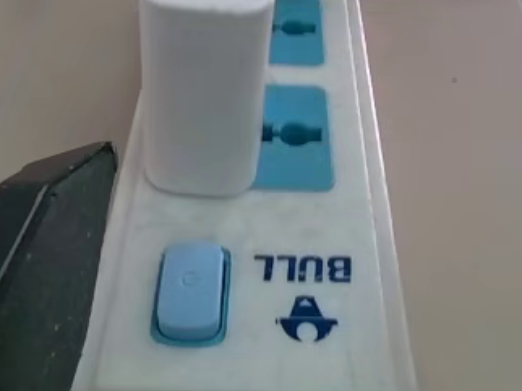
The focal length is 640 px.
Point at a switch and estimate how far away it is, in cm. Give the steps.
Position in the image: (192, 296)
Opposite edges: (187, 343), (196, 242)
Apparent span = sqrt((196 - 187)^2 + (343 - 242)^2) = 101 px
Real span: about 1.9 cm
Depth = focal length * real span / apparent span = 640 * 1.9 / 101 = 12.0 cm
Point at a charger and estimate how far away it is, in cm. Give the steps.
Position in the image: (211, 52)
Opposite edges: (140, 41), (269, 55)
Apparent span = sqrt((269 - 140)^2 + (55 - 41)^2) = 130 px
Real span: about 2.3 cm
Depth = focal length * real span / apparent span = 640 * 2.3 / 130 = 11.3 cm
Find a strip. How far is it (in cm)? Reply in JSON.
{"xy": [367, 286], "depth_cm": 12.0}
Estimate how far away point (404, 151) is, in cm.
18.6
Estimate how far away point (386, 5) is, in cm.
23.7
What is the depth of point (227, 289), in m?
0.119
